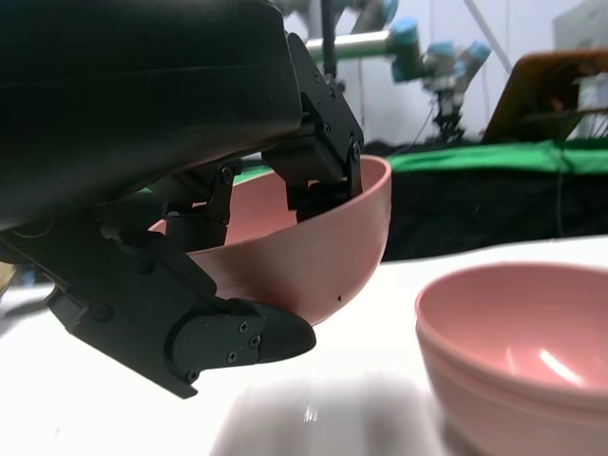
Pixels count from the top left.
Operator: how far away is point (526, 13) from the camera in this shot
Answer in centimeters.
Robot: It's 190.4 centimeters away.
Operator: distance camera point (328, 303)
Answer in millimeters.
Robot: About 137 millimeters from the camera.
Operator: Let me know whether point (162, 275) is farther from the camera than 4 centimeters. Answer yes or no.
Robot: yes
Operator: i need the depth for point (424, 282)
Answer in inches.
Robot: About 16.3 inches from the camera.
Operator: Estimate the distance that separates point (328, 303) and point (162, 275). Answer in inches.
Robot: It comes to 2.6 inches.
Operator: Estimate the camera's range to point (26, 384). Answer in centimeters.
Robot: The camera is 27.4 centimeters from point (26, 384).
